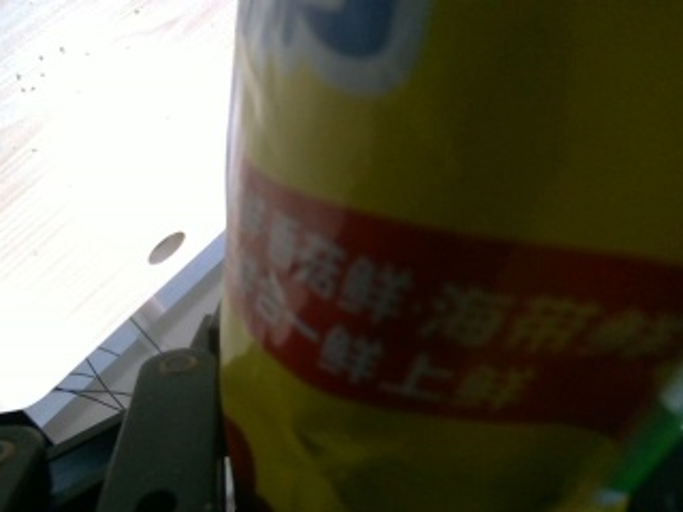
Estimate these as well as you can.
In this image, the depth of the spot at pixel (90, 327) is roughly 18.1 inches.
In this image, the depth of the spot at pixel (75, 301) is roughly 15.9 inches.
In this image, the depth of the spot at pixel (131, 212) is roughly 15.1 inches.
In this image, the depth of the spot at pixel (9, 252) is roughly 11.7 inches.
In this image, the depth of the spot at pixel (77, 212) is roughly 12.8 inches.
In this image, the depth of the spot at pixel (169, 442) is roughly 2.4 inches.
